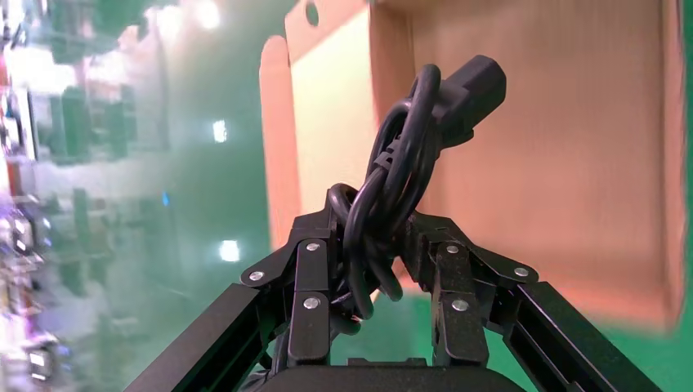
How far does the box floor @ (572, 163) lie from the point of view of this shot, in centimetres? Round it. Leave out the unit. 24
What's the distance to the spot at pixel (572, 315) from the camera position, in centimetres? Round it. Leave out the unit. 9
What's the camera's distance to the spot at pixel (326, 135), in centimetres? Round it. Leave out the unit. 38
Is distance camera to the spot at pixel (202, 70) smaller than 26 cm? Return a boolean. False
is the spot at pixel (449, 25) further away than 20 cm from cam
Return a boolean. True
